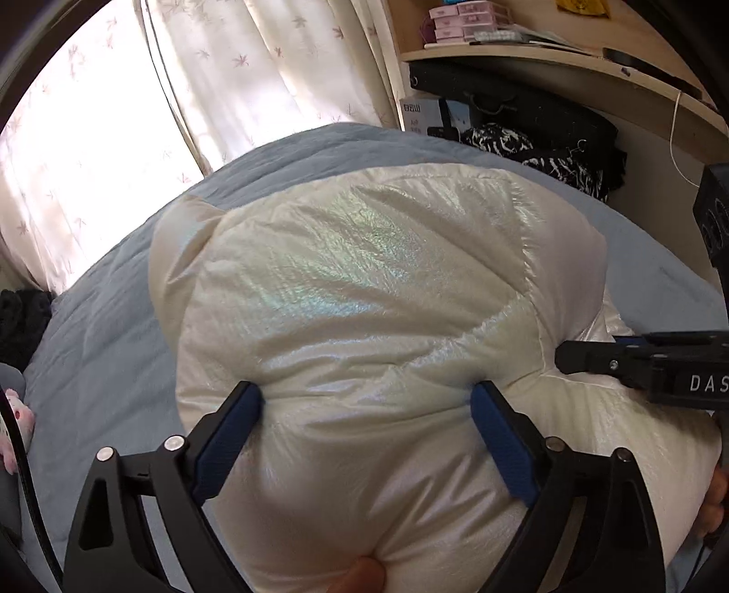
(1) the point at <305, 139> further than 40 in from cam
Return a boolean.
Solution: false
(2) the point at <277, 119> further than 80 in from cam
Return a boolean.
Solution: false
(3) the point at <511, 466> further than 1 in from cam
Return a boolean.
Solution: true
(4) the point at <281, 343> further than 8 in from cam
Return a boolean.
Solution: false
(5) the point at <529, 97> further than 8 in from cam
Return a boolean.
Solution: true
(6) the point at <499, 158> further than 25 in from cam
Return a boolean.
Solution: false
